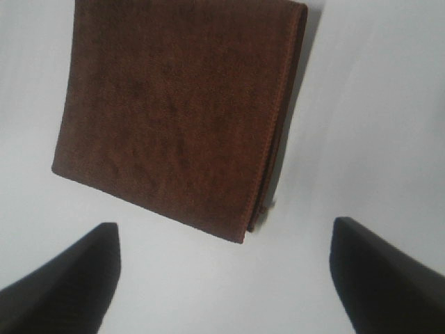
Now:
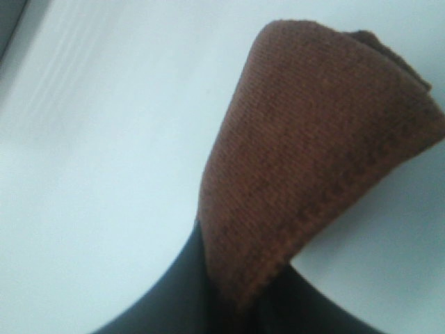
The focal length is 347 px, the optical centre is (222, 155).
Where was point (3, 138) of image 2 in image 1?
out of view
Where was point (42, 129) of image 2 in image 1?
out of view
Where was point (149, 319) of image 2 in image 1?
on the gripper
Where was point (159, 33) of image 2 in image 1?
out of view
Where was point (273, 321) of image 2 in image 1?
on the gripper
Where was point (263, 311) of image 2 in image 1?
on the gripper
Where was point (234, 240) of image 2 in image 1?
moved
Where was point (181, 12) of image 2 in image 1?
out of view
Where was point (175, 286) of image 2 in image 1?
on the gripper
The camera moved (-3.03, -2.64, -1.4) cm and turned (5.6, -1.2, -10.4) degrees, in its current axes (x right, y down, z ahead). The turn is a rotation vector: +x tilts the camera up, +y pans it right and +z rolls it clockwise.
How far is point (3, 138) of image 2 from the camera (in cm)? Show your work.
Same point in image 1: out of view, so can't triangulate
Estimated depth: about 37.6 cm
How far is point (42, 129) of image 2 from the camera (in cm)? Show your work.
Same point in image 1: out of view, so can't triangulate
Estimated depth: about 35.4 cm
